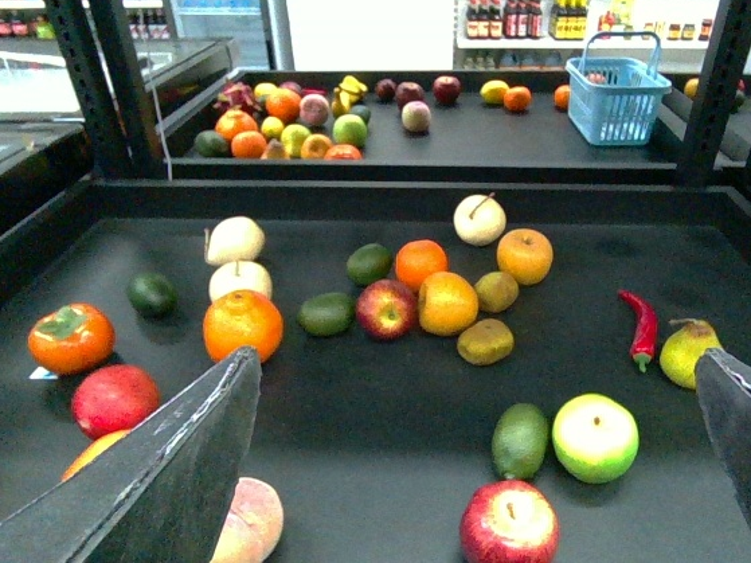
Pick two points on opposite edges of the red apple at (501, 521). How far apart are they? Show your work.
True size: about 8.1 cm
Endpoints: (461, 521), (558, 521)
Apparent size = 558 - 461 = 97 px
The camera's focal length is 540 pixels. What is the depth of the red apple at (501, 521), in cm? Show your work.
Distance from the camera = focal length * true size / apparent size = 540 * 8.1 / 97 = 45.1 cm
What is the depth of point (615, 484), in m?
0.535
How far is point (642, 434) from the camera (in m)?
0.587
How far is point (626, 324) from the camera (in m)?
0.746
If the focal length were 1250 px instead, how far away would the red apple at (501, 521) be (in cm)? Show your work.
Distance from the camera = focal length * true size / apparent size = 1250 * 8.1 / 97 = 104.4 cm
